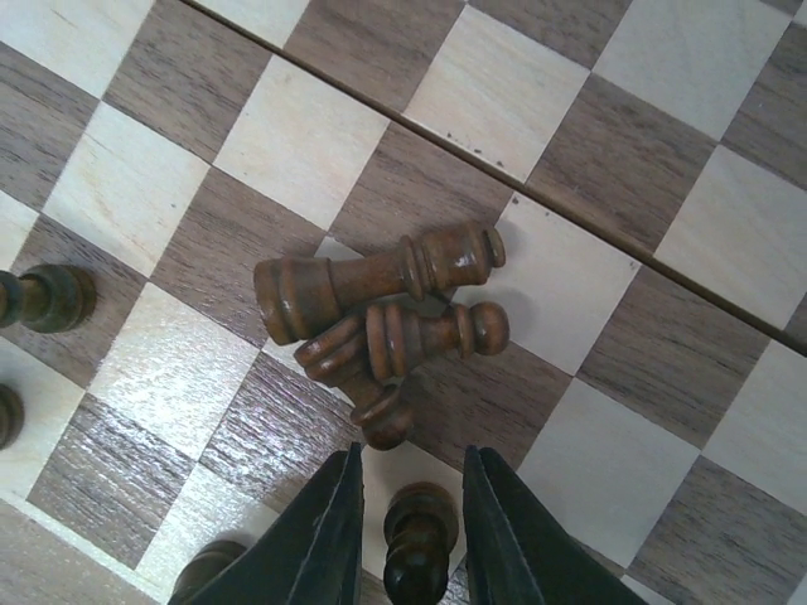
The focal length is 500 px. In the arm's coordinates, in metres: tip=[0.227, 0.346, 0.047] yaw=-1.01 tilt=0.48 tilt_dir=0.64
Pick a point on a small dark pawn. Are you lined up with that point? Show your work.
Small dark pawn: at (52, 296)
Spot straight below the gripper: (414, 459)
Offset right in the image ≈ -0.076 m
Offset up in the image ≈ 0.036 m
Image right, in the arm's axes = (cos(yaw), sin(yaw)) = (cos(-1.01), sin(-1.01)) = (0.532, -0.847)
Image up, in the arm's axes = (-sin(yaw), cos(yaw)) = (0.847, 0.532)
Move = offset right · image right + offset up · image up = -0.076 · (0.532, -0.847) + 0.036 · (0.847, 0.532) = (-0.010, 0.084) m
Target = tip + move = (0.227, 0.346) + (-0.010, 0.084) = (0.217, 0.430) m
Distance to move = √((-0.010)² + 0.084²) = 0.085 m
Lined up (within 0.02 m)? 0.085 ≥ 0.02, so no
